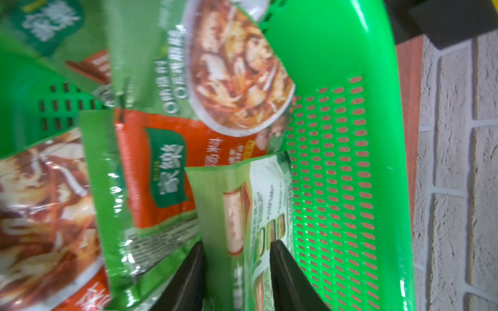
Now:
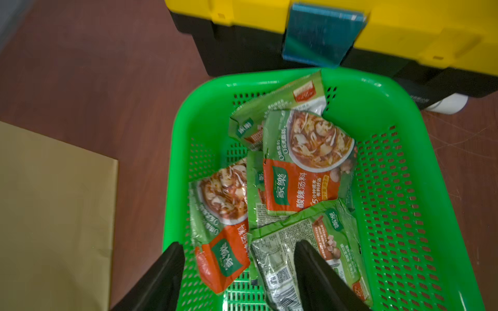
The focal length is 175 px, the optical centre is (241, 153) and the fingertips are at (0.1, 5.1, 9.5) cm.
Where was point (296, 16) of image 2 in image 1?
out of view
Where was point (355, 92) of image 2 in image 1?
[316, 4]
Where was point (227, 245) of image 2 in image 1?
out of view
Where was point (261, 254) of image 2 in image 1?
out of view
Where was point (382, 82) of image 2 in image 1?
out of view
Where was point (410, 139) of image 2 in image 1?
[378, 101]
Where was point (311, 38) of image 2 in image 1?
out of view
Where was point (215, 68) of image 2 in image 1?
out of view
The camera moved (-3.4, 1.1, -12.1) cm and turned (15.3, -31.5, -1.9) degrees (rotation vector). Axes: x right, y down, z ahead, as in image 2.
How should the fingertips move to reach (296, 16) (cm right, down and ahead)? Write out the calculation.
Same point in image 1: out of view, so can't triangulate
Depth ≈ 16.4 cm
Right of the camera ≈ 5.1 cm
Down from the camera ≈ -12.0 cm
From the fingertips = (right, down, depth) - fingertips = (5.1, -12.0, 16.4) - (0.1, 5.1, 9.5) = (5.0, -17.1, 6.9) cm
Is that point where the fingertips would close? no
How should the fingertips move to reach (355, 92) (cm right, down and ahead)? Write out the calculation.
Same point in image 1: (316, 4)
Lens distortion: small
Without the rotation = (316, 4) rotated by (-15.3, 31.5, 1.9) degrees = (451, 27)
Parallax in x = 451 - 355 = 96 px
Pixels from centre = 451 - 241 = 210 px
Depth = (focal length * move right - pixels from centre * move ahead) / parallax = (175 * (-3.4) - 210 * (-12.1)) / 96 = (-595 - (-2541)) / 96 = 1946 / 96 = 20.3 cm
Right of the camera ≈ 13.3 cm
Down from the camera ≈ -6.6 cm
From the fingertips = (right, down, depth) - fingertips = (13.3, -6.6, 20.3) - (0.1, 5.1, 9.5) = (13.2, -11.7, 10.8) cm
Is that point where the fingertips would close? no
